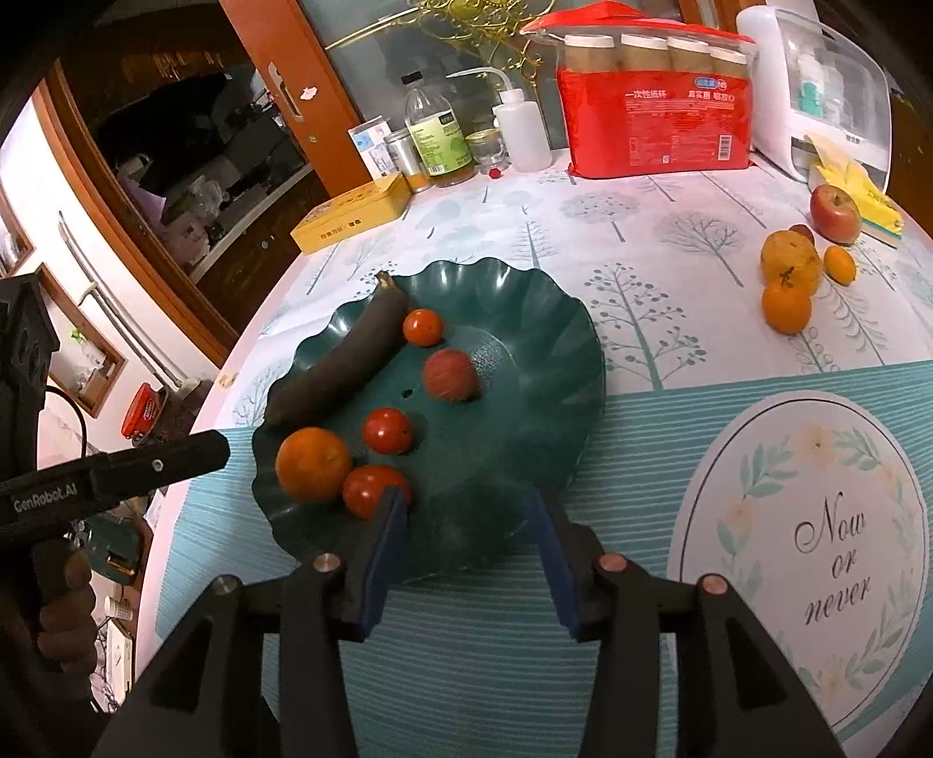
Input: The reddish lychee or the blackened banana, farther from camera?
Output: The blackened banana.
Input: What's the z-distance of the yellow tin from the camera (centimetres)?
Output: That's 44.4cm.
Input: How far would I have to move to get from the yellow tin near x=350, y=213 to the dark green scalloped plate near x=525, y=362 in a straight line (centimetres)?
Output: I get 39.4cm.
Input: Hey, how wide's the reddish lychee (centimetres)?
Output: Maybe 3.0cm.
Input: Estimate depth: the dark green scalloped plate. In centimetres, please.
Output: That's 21.6cm.
